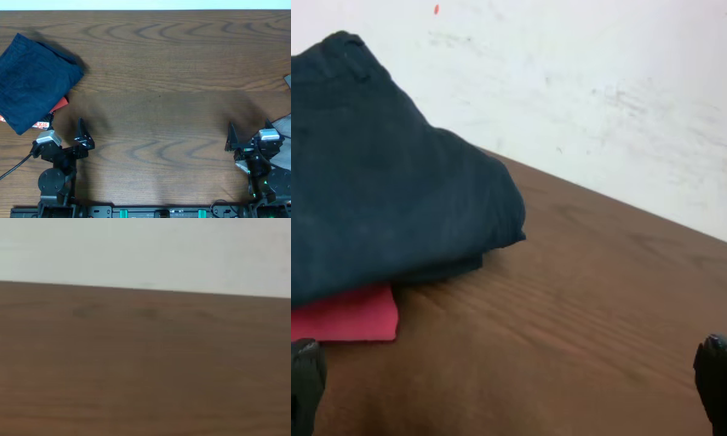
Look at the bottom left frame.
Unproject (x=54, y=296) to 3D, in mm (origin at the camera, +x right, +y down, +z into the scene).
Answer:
(-125, -43, 552)

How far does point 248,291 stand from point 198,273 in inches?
3.02

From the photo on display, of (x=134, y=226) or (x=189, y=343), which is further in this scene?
(x=134, y=226)

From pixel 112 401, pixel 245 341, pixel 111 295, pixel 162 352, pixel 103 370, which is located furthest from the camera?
pixel 111 295

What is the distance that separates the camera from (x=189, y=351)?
0.479 meters

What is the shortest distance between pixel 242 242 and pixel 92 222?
201 mm

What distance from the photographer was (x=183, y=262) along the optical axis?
0.590m

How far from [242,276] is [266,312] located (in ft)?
0.196

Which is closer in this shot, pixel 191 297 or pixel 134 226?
pixel 134 226

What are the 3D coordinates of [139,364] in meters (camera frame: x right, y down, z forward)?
(-0.007, 0.040, 0.437)

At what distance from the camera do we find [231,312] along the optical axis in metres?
0.579

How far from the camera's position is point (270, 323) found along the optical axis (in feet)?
1.864

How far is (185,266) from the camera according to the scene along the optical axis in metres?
0.593

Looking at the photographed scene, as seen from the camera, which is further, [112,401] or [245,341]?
[245,341]

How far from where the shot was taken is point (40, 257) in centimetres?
56.3

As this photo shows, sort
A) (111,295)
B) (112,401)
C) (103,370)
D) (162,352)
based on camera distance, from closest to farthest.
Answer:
(112,401), (103,370), (162,352), (111,295)

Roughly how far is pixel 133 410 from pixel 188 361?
0.110m

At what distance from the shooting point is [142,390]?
0.401 m

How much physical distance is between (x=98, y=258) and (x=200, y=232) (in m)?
0.138

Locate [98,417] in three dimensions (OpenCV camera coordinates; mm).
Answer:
(-41, 80, 355)

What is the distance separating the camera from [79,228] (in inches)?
21.70

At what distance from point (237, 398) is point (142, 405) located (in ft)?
0.309

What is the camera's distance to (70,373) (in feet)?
1.324
